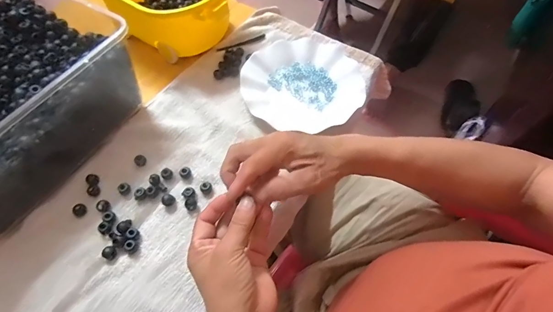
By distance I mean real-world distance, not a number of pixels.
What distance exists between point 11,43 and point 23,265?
294 mm

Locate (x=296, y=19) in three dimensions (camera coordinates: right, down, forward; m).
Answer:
(0.100, -0.673, 1.607)

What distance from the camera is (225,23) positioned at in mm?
546

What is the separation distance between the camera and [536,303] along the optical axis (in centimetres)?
23.7

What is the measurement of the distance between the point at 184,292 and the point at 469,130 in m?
0.82

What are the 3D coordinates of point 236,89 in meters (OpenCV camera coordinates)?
(-0.063, -0.105, 0.516)

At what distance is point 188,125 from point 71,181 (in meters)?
0.17

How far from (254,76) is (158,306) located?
34.0 cm

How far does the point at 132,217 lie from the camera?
1.359 ft

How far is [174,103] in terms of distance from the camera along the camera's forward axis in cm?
50.6

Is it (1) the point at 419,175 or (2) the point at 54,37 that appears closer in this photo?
(1) the point at 419,175

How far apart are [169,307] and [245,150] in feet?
0.63

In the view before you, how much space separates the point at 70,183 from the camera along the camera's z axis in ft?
1.42

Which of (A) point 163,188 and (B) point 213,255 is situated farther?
(A) point 163,188

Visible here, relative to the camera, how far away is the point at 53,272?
380mm

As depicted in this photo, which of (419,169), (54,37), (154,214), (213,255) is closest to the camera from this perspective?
(213,255)

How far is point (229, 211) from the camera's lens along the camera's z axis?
356 millimetres

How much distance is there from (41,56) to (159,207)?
26.1 cm

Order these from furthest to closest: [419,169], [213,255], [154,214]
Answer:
[154,214], [419,169], [213,255]

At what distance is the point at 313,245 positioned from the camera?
21.33 inches

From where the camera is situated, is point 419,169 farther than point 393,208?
No

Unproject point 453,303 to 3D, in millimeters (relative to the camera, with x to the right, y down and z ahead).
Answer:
(151, 126, 278)

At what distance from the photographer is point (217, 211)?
1.141ft
